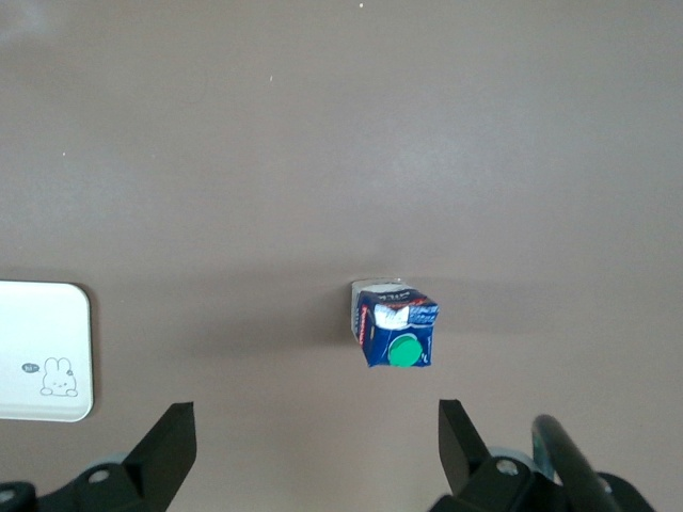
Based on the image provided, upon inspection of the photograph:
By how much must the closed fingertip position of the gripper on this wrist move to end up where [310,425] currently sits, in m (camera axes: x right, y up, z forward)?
(-0.042, -0.197, 0.468)

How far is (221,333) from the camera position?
2.039 feet

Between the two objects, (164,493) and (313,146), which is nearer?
(164,493)

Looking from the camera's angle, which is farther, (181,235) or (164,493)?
(181,235)

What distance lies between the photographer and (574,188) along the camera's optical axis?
1.870 feet

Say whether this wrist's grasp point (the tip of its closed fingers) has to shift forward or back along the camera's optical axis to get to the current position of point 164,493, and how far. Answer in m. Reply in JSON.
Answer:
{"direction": "back", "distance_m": 0.038}

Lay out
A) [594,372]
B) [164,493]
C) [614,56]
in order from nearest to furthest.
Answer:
[164,493]
[614,56]
[594,372]

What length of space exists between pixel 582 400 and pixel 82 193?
0.80 m

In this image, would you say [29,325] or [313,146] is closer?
[313,146]

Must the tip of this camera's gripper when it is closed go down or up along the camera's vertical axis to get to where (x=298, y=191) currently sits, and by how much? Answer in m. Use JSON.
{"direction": "up", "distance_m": 0.154}

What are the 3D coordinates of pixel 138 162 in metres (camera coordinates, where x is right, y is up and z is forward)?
(-0.300, 0.138, 0.598)

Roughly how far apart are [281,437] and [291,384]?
0.09 metres

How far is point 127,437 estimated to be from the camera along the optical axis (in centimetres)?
64.9

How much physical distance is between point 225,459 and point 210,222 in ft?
1.22

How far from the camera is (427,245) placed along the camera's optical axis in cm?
59.0

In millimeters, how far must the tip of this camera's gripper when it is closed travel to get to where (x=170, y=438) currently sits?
57

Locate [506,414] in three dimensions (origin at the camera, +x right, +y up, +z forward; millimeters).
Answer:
(242, -234, 613)

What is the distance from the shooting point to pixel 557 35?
547mm

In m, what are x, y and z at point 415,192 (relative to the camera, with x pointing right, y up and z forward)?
(0.101, 0.092, 0.582)

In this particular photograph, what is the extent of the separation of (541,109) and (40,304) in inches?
30.86

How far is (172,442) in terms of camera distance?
0.13 m

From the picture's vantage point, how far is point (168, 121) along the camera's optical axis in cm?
58.8

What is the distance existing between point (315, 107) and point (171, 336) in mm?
402

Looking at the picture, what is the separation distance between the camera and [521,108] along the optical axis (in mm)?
561

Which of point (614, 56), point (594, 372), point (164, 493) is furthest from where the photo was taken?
point (594, 372)

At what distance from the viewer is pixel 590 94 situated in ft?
1.82

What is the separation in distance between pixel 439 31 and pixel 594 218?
33.6 centimetres
